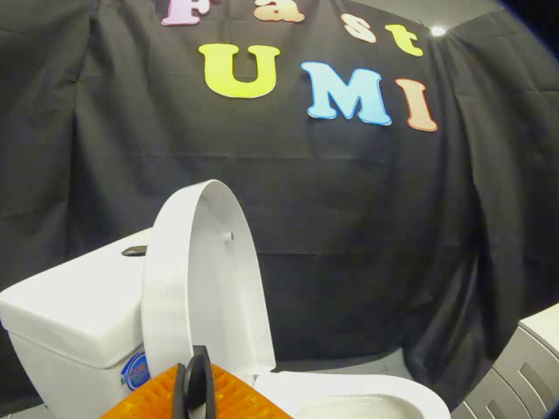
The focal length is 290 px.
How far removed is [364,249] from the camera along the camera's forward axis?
1125 mm

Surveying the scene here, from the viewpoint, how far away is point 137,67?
3.096 ft

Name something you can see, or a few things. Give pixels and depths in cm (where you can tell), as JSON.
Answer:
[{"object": "grey ribbed cabinet", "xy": [520, 395]}, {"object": "white tank", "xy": [74, 305], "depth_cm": 16.8}]

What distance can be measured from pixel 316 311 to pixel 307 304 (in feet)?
0.181

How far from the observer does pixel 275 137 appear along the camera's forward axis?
106.5cm

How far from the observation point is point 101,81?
2.958ft

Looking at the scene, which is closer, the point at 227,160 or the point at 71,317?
the point at 71,317

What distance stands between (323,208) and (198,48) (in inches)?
36.18

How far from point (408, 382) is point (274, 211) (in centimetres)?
78.2

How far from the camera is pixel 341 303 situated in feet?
3.642

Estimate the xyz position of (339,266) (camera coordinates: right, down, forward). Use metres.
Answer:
(0.243, 0.248, 1.105)

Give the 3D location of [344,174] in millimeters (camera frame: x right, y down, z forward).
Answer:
(260, -161, 1113)

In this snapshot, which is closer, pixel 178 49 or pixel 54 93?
pixel 54 93

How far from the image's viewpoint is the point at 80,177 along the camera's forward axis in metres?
0.864

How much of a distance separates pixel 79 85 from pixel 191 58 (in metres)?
0.475

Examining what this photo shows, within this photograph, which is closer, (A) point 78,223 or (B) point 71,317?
(B) point 71,317

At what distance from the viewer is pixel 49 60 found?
696 millimetres

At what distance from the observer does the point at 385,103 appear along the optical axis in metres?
1.175
